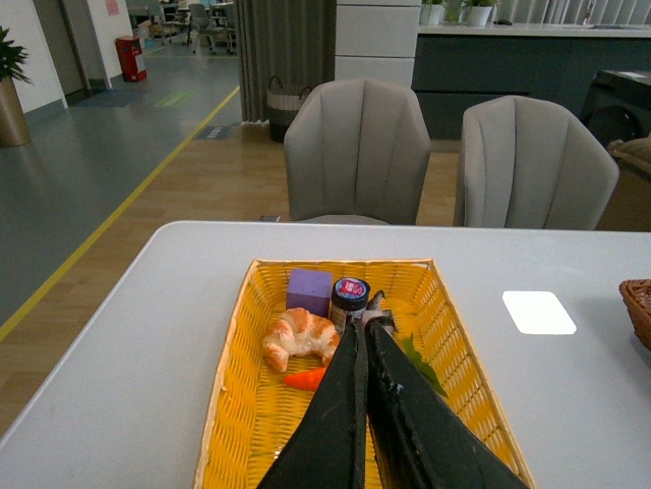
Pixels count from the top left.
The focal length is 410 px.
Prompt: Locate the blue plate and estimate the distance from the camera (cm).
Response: The camera can't see the blue plate from here.

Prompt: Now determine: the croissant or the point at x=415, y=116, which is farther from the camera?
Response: the point at x=415, y=116

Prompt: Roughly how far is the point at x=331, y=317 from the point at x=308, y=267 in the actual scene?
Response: 10.3 centimetres

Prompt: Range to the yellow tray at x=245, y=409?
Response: 43.4 centimetres

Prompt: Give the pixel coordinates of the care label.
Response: I can't tell, because I don't see any care label.

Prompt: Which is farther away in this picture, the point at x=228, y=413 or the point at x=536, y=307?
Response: the point at x=536, y=307

